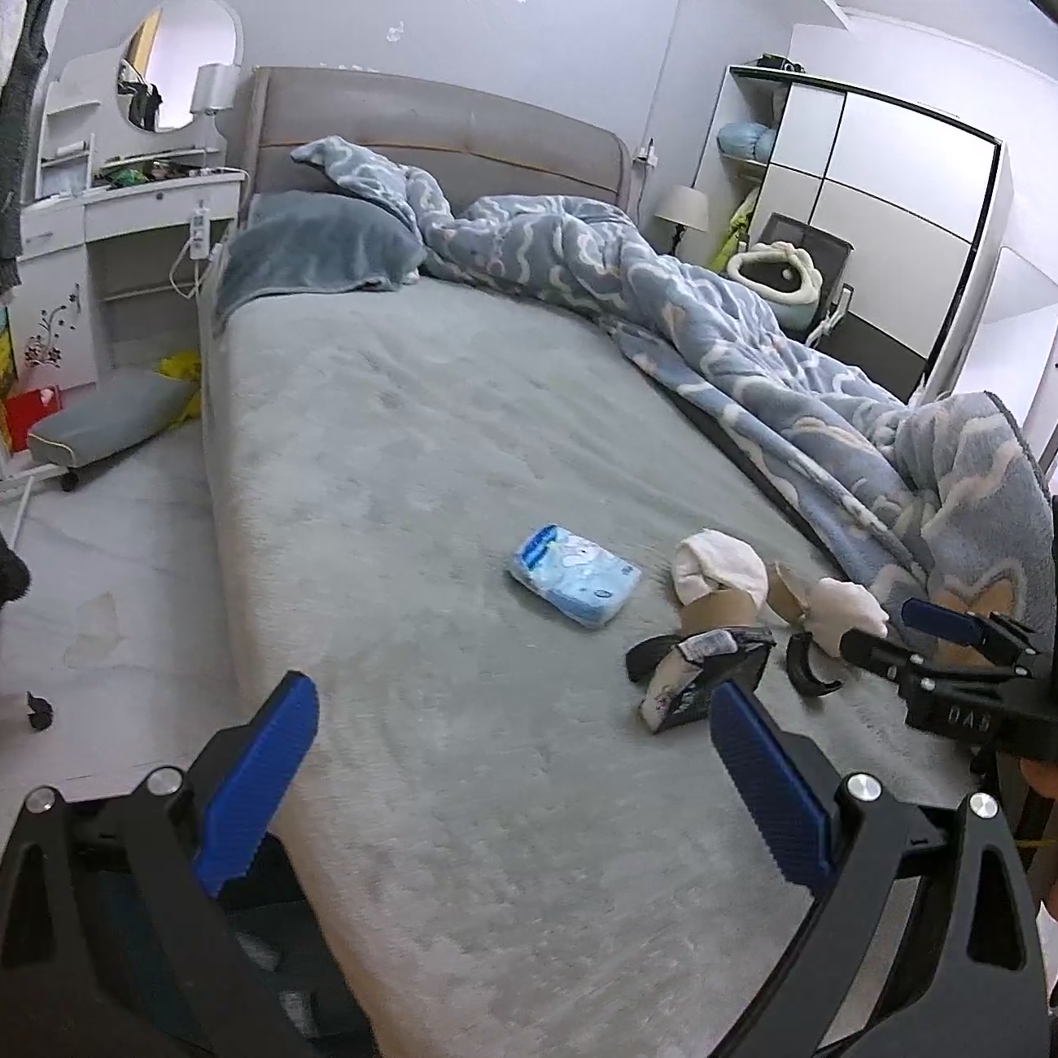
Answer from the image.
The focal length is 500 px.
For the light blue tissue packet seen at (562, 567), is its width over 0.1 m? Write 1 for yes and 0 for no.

0

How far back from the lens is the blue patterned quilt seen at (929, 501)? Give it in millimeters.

366 mm

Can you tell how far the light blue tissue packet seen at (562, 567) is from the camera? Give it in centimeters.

31.5 cm

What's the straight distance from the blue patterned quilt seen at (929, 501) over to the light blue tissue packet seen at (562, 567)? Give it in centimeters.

38.7 cm

